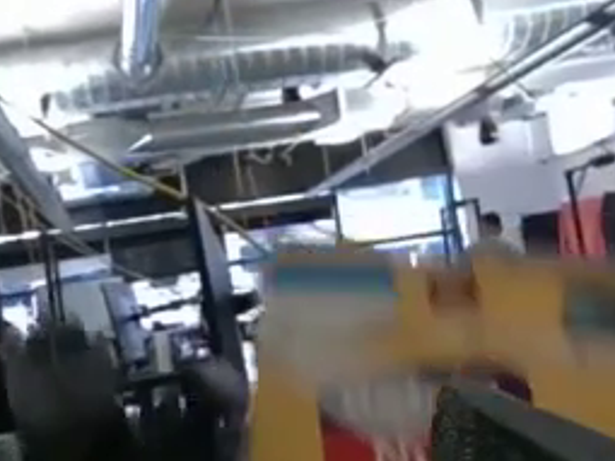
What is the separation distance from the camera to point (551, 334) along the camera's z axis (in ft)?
1.523

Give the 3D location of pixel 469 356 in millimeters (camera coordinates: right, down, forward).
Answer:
(86, 71, 465)

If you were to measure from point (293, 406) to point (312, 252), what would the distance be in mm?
92

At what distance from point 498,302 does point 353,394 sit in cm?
9.4

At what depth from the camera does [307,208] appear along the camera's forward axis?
5.970m

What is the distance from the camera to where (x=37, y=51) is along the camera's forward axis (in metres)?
4.411

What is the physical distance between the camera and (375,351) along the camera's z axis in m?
0.466

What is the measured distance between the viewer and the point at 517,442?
9.3 cm

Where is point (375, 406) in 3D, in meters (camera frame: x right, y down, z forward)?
(0.036, 0.102, 0.467)

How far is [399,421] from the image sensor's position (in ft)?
1.533

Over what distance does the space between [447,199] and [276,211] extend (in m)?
1.232

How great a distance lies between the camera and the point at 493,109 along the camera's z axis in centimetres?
616.1

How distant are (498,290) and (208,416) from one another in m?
0.181

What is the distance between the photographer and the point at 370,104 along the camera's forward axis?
5981 mm

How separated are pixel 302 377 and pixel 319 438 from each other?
0.122 feet

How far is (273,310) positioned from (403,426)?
3.90 inches

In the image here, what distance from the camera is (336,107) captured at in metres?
5.944

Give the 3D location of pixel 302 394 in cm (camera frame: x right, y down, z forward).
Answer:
(-0.5, 9.7, 46.6)
